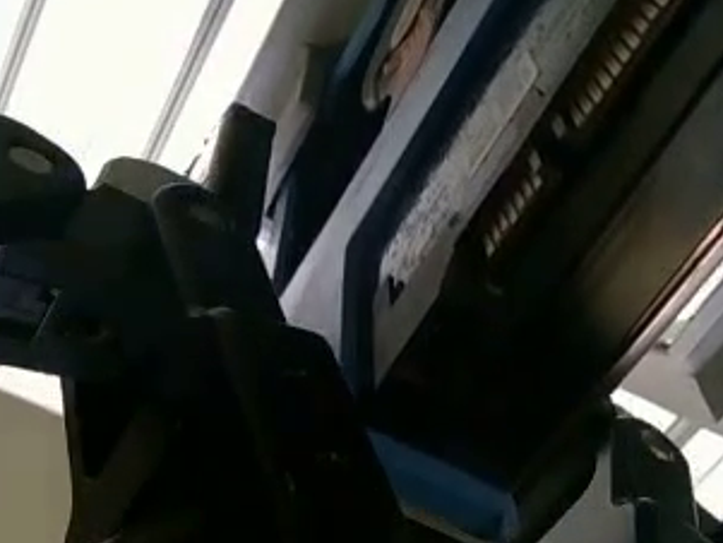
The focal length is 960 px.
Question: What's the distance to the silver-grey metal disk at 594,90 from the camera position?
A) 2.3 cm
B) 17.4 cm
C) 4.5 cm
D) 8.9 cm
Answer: D) 8.9 cm

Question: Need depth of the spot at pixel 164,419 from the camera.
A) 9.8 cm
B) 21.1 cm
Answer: A) 9.8 cm

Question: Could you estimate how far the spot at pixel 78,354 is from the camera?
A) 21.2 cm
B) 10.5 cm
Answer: B) 10.5 cm

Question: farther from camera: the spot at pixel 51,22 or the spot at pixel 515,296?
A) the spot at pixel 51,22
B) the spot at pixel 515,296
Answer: A) the spot at pixel 51,22

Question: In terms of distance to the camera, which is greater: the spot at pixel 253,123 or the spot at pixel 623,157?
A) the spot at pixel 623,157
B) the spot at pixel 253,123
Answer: B) the spot at pixel 253,123

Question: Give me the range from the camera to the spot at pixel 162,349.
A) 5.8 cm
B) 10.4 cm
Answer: B) 10.4 cm

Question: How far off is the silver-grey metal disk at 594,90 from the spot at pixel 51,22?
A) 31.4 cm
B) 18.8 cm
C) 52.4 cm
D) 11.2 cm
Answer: B) 18.8 cm

